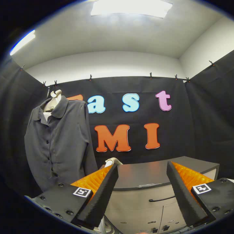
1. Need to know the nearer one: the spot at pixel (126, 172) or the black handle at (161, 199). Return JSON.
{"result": "black handle at (161, 199)"}
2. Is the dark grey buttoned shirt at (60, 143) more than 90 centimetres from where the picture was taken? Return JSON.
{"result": false}
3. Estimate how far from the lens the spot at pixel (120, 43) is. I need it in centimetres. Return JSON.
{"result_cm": 191.4}
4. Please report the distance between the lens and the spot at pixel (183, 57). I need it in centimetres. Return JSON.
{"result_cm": 189.4}
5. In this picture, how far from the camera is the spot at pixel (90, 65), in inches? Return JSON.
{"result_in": 79.0}
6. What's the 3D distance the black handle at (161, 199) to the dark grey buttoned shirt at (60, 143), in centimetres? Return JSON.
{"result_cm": 53.9}
